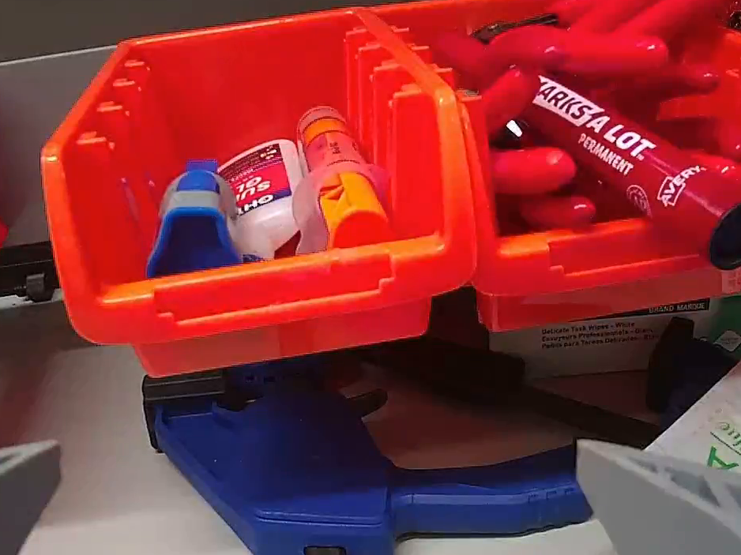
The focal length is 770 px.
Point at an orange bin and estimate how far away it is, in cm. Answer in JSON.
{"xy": [257, 65], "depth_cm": 31.8}
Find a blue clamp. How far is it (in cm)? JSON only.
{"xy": [278, 451], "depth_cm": 27.7}
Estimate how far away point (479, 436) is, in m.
0.30
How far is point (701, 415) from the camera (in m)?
0.23
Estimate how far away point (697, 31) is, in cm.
23.0
